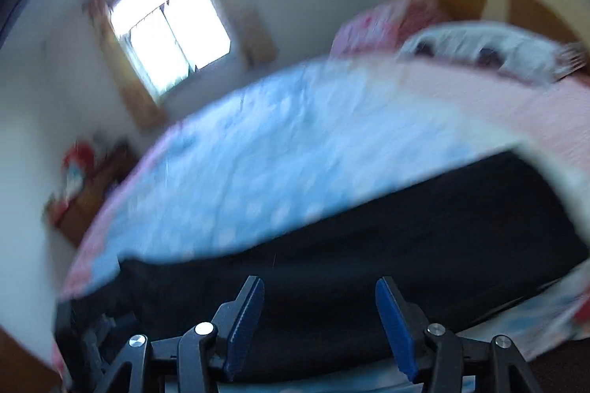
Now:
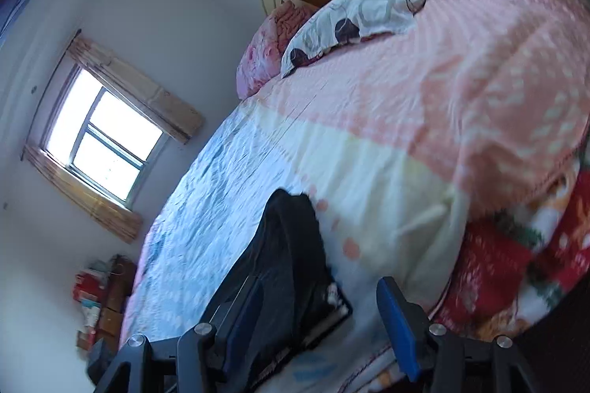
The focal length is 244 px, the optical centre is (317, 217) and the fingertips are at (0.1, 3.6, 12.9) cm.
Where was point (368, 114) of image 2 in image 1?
[543, 138]
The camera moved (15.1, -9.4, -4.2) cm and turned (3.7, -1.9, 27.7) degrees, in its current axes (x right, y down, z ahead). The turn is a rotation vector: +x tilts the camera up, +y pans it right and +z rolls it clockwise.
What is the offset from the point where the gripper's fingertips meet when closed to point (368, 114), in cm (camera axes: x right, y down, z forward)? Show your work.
Match in image 1: (543, 138)
Lens distortion: too large to triangulate
Depth by eye ≈ 22.3 cm
Right of the camera ≈ 5.0 cm
Down from the camera ≈ -10.3 cm
From the fingertips = (right, down, depth) − fingertips = (5.0, -10.3, 22.3) − (0.1, 3.6, 12.9) = (4.9, -13.9, 9.4) cm
Is that point where the fingertips would close? no
